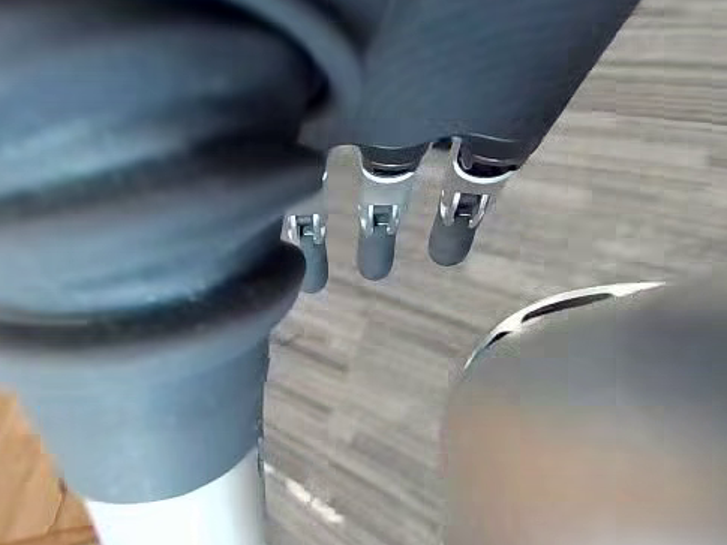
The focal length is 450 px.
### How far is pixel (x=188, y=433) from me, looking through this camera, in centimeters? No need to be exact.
6 centimeters

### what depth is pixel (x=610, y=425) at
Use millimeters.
73 millimeters

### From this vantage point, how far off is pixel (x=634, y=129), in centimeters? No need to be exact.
60 centimeters

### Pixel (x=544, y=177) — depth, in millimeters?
628 millimeters

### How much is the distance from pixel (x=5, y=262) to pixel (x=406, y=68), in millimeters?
60 millimeters

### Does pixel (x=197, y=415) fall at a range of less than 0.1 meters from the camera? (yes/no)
yes

